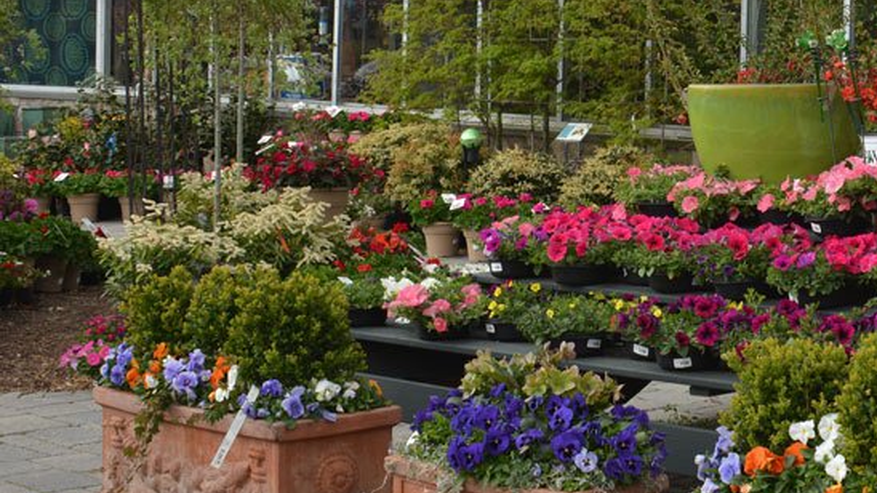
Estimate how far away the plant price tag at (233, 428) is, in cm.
638.7
